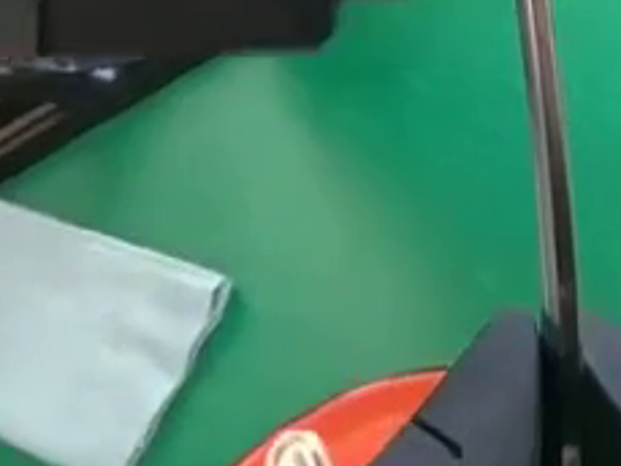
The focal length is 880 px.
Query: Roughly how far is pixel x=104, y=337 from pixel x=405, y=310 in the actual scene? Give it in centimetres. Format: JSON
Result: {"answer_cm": 16.6}
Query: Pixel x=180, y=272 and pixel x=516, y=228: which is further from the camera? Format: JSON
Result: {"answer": "pixel x=180, y=272"}
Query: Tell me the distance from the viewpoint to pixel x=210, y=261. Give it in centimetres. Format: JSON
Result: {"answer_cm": 50.7}
